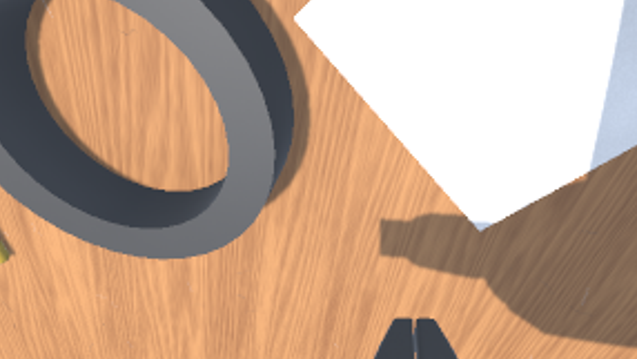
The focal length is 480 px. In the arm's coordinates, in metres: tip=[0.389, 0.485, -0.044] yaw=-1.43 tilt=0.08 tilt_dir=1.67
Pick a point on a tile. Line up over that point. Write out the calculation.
Tile: at (544, 5)
Going straight down, the gripper lands at: (419, 226)
Error right in the picture ≈ 0.027 m
Error up in the picture ≈ 0.079 m
Picture right, in the arm's axes = (cos(yaw), sin(yaw)) = (cos(-1.43), sin(-1.43)) = (0.140, -0.990)
Picture up, in the arm's axes = (-sin(yaw), cos(yaw)) = (0.990, 0.140)
Move = error right × picture right + error up × picture up = 0.027 × (0.140, -0.990) + 0.079 × (0.990, 0.140) = (0.082, -0.016) m
New position = tip + move = (0.389, 0.485) + (0.082, -0.016) = (0.471, 0.469) m
Length of the move = √(0.082² + (-0.016)²) = 0.084 m
Lined up to begin with (within 0.02 m)? 0.084 ≥ 0.02, so no
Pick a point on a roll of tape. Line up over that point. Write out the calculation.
Roll of tape: at (14, 114)
Going straight down, the gripper lands at: (419, 226)
Error right in the picture ≈ -0.134 m
Error up in the picture ≈ 0.044 m
Picture right, in the arm's axes = (cos(yaw), sin(yaw)) = (cos(-1.43), sin(-1.43)) = (0.140, -0.990)
Picture up, in the arm's axes = (-sin(yaw), cos(yaw)) = (0.990, 0.140)
Move = error right × picture right + error up × picture up = -0.134 × (0.140, -0.990) + 0.044 × (0.990, 0.140) = (0.025, 0.139) m
New position = tip + move = (0.389, 0.485) + (0.025, 0.139) = (0.414, 0.624) m
Length of the move = √(0.025² + 0.139²) = 0.141 m
Lined up to begin with (within 0.02 m)? 0.141 ≥ 0.02, so no
